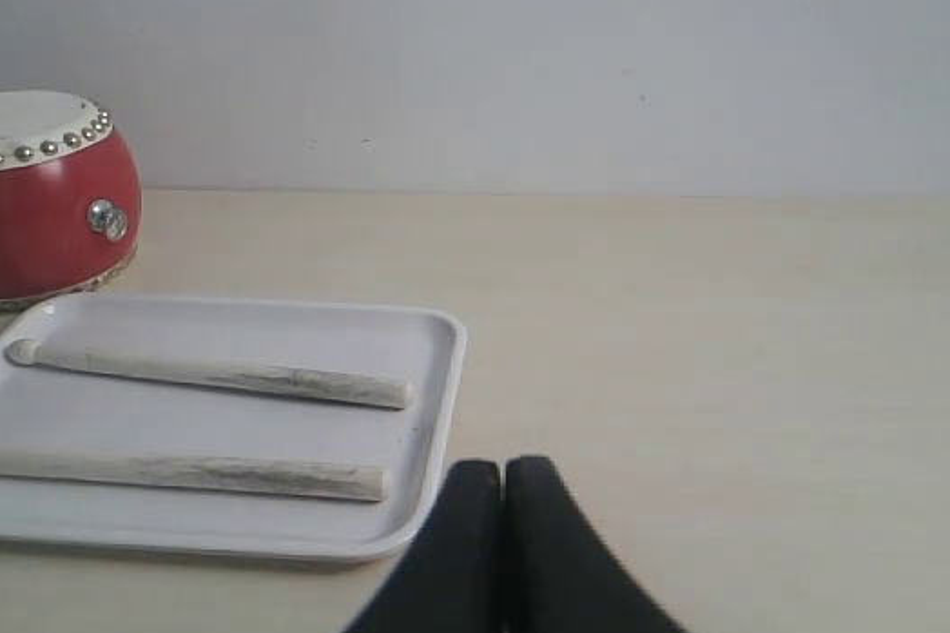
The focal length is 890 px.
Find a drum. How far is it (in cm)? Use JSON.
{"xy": [26, 185], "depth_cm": 50.3}
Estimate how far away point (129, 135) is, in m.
0.704
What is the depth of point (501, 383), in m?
0.481
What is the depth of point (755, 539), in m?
0.381
